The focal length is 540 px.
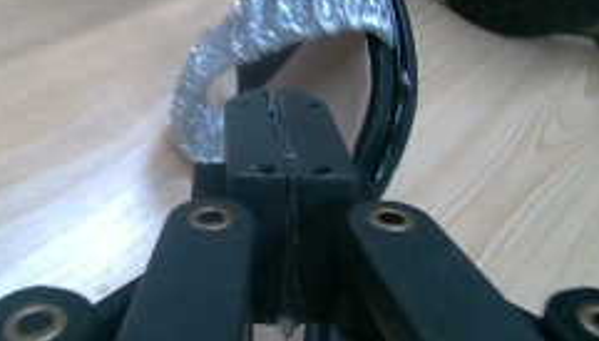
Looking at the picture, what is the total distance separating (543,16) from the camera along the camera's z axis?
32.2 centimetres

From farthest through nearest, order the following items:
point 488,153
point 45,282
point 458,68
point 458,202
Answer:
point 458,68 > point 488,153 > point 458,202 > point 45,282

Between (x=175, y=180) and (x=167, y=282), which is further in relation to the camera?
(x=175, y=180)

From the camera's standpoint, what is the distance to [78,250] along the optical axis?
18.4 cm

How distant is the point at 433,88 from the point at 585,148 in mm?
95

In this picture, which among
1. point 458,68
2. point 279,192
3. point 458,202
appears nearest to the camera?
point 279,192

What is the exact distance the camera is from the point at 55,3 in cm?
23.0

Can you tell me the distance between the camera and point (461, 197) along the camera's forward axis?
0.870 feet

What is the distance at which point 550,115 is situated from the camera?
32.2 centimetres

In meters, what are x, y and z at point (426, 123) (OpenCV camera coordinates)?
(0.063, -0.024, 0.281)

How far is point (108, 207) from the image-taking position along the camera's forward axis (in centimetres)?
19.6

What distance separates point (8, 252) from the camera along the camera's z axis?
17.5 cm

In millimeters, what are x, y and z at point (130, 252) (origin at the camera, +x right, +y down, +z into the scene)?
(-61, 30, 191)

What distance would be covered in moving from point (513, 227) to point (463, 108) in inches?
2.68

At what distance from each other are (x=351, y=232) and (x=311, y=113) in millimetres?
40

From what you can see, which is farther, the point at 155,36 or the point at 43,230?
the point at 155,36

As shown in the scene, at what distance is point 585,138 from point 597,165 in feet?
0.059

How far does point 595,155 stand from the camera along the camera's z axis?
0.319 meters

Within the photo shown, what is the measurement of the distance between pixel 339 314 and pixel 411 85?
0.287 feet

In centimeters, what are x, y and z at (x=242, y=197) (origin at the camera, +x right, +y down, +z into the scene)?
(-0.9, 0.4, 8.6)

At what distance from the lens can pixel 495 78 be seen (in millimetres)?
321

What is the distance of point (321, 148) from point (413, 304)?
38 mm

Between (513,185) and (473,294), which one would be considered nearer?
(473,294)
